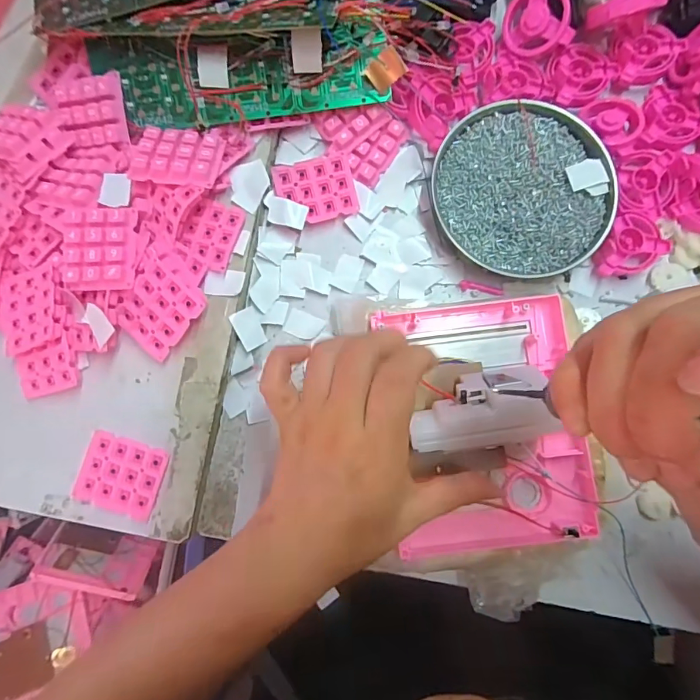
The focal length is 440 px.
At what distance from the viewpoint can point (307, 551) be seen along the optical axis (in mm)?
228

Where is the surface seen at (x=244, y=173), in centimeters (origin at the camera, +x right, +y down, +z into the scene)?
(-8.2, -13.7, 34.4)

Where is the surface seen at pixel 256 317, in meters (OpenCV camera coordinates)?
(-0.073, -0.025, 0.344)

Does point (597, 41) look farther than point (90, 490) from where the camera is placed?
Yes

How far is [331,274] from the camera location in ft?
1.145

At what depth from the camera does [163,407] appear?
0.331m

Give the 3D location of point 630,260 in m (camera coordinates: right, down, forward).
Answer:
(0.216, -0.069, 0.340)

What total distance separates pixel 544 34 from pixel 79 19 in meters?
0.342

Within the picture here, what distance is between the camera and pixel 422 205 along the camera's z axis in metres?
0.354

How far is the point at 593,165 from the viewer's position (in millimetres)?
337

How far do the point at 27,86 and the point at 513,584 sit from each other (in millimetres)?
519

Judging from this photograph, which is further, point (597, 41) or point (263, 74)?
point (597, 41)

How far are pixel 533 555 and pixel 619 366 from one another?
207 mm

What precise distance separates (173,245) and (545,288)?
0.929 ft

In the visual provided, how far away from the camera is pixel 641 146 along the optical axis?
34.3 cm

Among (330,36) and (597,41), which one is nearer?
(330,36)

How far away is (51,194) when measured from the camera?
1.056ft

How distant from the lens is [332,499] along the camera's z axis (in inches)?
8.75

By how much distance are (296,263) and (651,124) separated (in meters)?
0.296

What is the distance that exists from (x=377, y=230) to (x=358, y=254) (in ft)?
0.083

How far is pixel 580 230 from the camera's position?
13.04 inches
